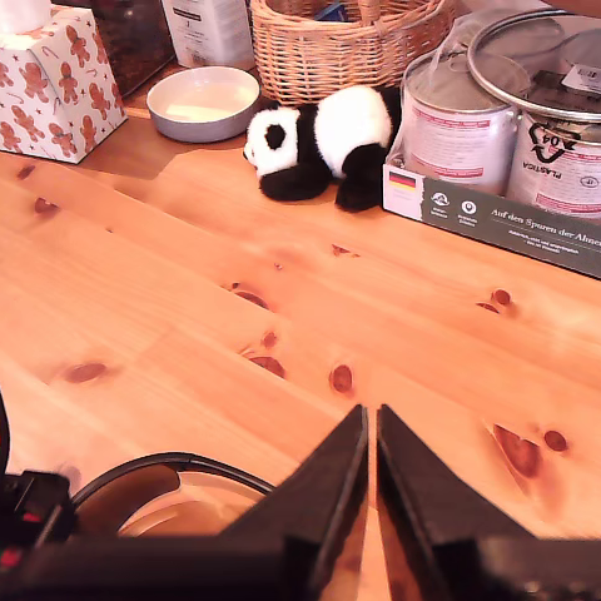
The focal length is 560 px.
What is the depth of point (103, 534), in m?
0.338
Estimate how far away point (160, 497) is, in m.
0.354
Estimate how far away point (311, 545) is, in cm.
7.0
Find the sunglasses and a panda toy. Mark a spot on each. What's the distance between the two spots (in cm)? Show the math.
Sunglasses: pixel (179, 458), depth ≈ 36.6 cm
Panda toy: pixel (323, 137), depth ≈ 54.1 cm
Difference in the image plane ≈ 27.1 cm
Depth difference = 54.1 - 36.6 = 17.5 cm
Total distance = √(difference in the image plane² + depth difference²) = √(27.1² + 17.5²) = 32.3 cm
